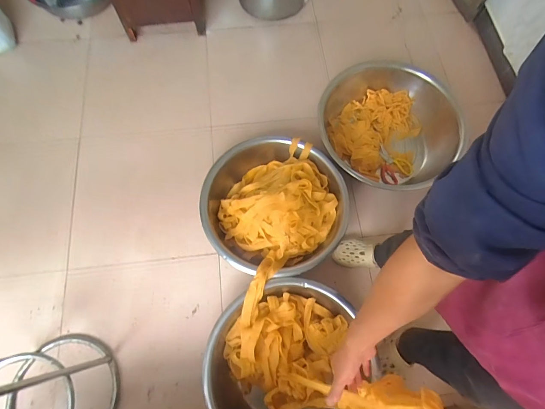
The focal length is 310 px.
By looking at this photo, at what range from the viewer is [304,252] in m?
1.191

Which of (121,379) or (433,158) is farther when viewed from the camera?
(433,158)

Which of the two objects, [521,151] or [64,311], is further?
[64,311]

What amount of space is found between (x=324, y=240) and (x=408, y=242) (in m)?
0.807

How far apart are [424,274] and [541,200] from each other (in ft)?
0.566

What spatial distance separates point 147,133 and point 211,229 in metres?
0.694

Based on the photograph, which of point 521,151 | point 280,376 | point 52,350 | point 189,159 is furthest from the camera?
point 189,159

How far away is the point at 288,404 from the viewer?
950 millimetres

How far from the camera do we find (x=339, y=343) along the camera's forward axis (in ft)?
3.419

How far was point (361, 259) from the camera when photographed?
47.34 inches

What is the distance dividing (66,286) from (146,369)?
1.497 ft

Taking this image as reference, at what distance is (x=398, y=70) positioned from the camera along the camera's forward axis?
1.444m

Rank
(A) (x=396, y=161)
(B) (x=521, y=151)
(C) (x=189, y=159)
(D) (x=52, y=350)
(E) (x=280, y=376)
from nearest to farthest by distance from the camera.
(B) (x=521, y=151), (E) (x=280, y=376), (D) (x=52, y=350), (A) (x=396, y=161), (C) (x=189, y=159)

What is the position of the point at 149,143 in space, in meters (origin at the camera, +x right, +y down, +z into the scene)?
(-0.620, -0.305, 1.577)

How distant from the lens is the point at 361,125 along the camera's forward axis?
141.2 cm

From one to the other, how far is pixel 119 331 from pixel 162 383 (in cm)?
24.7

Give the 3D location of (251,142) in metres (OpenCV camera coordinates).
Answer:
(-0.086, -0.251, 1.268)

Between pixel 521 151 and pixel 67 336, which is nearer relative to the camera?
pixel 521 151

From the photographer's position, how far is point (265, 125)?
1489mm

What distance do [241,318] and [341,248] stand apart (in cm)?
47.2

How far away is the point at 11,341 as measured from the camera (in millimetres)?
1110

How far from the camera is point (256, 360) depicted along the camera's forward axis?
3.316ft

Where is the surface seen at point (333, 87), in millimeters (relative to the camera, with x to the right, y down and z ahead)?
(263, -507, 1358)
